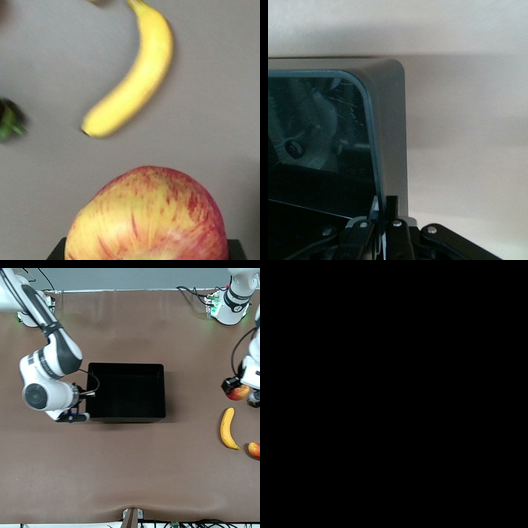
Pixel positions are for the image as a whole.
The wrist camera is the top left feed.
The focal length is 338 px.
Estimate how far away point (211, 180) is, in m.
0.469
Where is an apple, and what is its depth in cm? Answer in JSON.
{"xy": [146, 250], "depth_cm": 11.8}
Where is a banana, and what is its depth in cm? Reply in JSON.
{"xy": [134, 82], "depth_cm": 42.2}
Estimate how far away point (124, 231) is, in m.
0.118
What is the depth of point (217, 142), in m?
0.463
